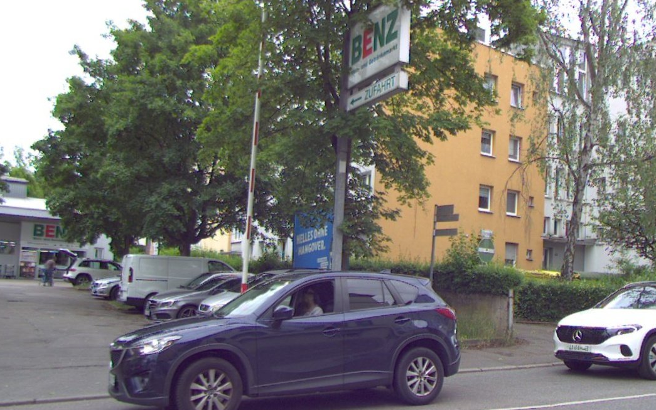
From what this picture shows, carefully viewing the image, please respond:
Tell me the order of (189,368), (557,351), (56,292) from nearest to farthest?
(189,368)
(557,351)
(56,292)

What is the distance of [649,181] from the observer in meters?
18.6

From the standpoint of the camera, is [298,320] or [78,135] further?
[78,135]

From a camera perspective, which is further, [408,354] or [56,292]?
[56,292]

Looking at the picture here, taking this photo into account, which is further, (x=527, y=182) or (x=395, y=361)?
(x=527, y=182)

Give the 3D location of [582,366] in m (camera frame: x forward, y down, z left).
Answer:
(11.16, 2.90, -4.78)

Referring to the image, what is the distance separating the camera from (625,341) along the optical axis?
9.67m

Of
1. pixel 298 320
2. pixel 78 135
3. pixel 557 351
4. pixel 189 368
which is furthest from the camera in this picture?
pixel 78 135

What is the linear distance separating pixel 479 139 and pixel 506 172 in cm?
223

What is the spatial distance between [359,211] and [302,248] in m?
6.99

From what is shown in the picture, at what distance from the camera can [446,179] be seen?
30043 millimetres

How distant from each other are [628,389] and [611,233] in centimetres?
2018

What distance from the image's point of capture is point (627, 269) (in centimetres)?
1974

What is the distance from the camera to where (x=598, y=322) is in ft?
32.6

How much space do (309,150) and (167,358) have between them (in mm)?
7622

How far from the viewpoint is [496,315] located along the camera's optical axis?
14.2m

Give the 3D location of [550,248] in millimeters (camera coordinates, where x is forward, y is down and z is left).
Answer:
(33639, 2348, -12349)

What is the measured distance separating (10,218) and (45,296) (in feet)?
90.8

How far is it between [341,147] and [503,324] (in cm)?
538

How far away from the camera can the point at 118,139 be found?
23.3 metres

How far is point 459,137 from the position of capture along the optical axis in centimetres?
3071

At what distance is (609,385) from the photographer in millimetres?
8976

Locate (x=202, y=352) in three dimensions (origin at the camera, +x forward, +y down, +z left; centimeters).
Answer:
(662, 153, 134)
